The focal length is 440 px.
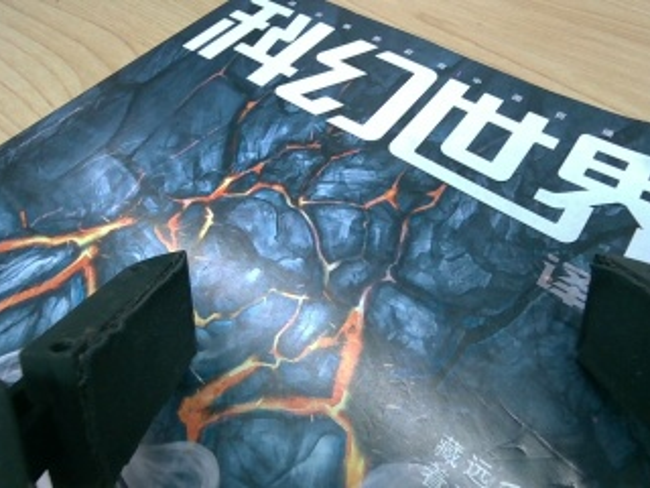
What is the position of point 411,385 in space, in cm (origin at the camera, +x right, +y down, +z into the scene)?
(1.8, 3.0, 9.3)

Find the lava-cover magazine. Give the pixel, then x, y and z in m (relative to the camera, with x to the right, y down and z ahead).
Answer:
(323,265), at (0.000, 0.005, 0.109)

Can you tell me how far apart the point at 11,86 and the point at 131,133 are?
3.91 inches

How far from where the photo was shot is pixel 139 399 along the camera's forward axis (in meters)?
0.068

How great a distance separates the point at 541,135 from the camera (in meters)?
0.128

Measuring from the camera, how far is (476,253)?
0.357ft

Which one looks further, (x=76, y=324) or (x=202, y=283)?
(x=202, y=283)

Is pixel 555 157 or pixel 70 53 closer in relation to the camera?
pixel 555 157

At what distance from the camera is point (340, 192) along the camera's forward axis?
0.398 feet

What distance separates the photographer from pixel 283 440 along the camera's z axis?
0.293 ft

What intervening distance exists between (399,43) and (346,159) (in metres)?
0.057

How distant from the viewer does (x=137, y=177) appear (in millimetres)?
126

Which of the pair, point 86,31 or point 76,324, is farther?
point 86,31

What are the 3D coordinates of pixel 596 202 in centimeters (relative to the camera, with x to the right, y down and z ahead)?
(7.3, -1.1, 11.4)

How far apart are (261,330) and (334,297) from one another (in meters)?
0.018

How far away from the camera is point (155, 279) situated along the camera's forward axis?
0.075m

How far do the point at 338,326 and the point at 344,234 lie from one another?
0.025m

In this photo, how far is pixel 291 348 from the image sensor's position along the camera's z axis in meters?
0.099
